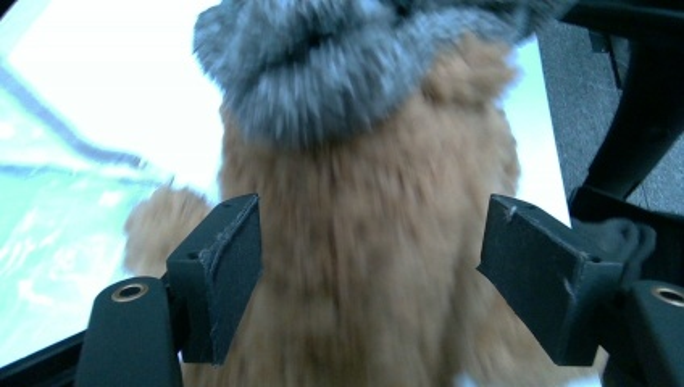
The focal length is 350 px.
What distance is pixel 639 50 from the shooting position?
285mm

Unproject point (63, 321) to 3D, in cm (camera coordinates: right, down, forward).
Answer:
(-17.9, 8.2, 22.3)

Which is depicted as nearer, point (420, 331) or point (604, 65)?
point (420, 331)

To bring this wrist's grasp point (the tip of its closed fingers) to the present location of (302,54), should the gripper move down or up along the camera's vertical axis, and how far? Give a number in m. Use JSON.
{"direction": "up", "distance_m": 0.055}

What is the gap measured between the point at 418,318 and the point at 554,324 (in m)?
0.068

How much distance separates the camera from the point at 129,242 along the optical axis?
0.783 feet

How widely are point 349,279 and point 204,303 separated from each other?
0.078 meters

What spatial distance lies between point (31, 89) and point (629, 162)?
24.31 inches

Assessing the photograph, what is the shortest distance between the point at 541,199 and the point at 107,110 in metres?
0.353

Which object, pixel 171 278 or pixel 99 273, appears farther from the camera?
pixel 99 273

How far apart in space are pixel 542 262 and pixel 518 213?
0.014 metres

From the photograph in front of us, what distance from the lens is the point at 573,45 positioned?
112.7cm

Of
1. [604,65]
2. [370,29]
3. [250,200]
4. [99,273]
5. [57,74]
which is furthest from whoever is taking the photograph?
[604,65]

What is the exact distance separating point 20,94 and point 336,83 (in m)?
0.361

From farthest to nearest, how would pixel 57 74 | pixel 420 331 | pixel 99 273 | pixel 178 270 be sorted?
pixel 57 74 → pixel 99 273 → pixel 420 331 → pixel 178 270

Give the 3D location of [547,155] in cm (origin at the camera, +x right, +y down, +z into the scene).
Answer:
(14.6, -2.7, 24.8)

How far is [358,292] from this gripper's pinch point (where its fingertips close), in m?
0.039

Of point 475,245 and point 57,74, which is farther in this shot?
point 57,74

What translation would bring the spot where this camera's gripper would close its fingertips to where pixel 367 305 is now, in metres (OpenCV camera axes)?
(0.000, 0.036, 0.022)

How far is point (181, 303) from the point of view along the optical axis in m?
0.067

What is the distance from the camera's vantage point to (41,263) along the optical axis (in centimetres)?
24.3

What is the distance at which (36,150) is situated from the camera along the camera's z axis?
0.288 metres

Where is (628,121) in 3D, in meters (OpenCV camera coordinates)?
(0.289, -0.073, 0.350)

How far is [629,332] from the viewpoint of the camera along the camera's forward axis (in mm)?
61

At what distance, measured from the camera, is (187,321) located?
69 mm

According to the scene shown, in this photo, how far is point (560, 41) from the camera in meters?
1.144

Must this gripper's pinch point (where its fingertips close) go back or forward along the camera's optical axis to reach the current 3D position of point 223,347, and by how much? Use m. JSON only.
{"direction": "back", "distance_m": 0.037}
